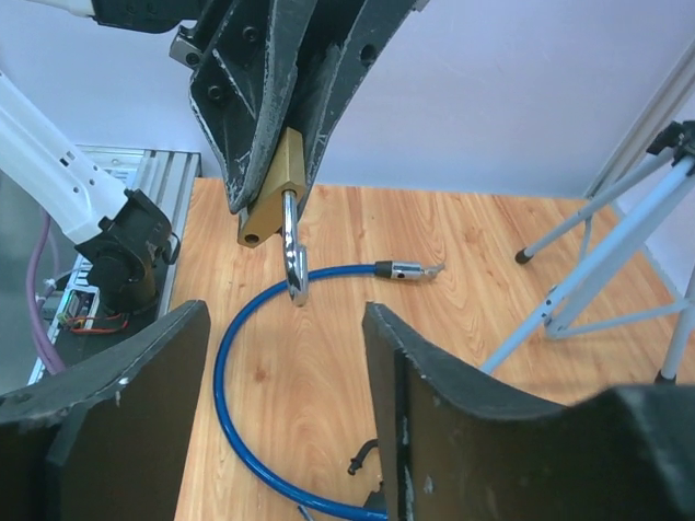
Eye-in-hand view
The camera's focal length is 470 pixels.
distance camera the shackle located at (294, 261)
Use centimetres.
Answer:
15.0cm
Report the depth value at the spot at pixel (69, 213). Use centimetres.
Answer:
41.5cm
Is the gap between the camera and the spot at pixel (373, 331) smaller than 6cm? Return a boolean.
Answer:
false
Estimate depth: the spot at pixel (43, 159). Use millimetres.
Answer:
391mm
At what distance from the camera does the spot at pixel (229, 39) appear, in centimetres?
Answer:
19.2cm
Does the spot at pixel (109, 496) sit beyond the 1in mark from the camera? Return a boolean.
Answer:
true
